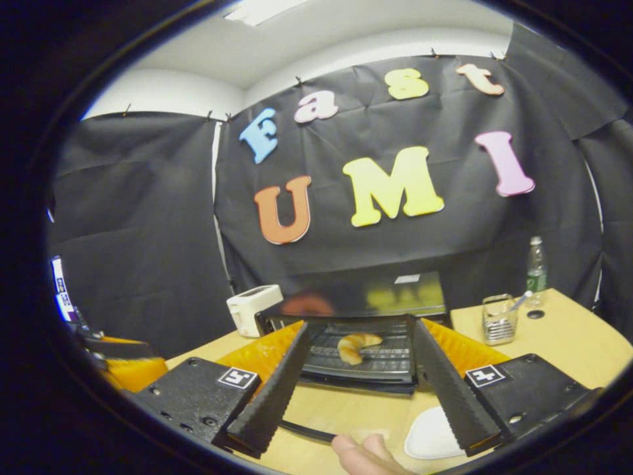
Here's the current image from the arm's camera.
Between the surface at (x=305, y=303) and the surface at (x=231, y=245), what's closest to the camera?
The surface at (x=305, y=303) is closest.

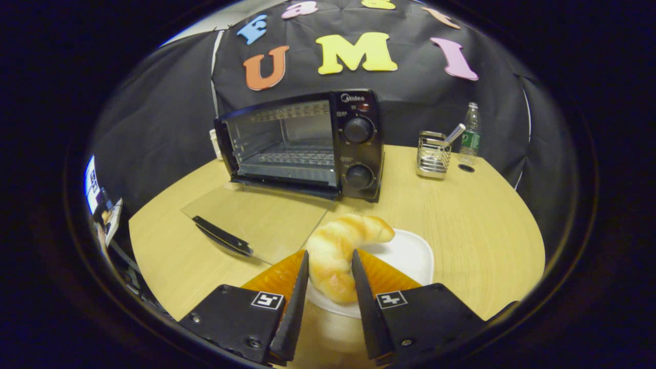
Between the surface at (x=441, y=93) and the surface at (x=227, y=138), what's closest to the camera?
The surface at (x=227, y=138) is closest.

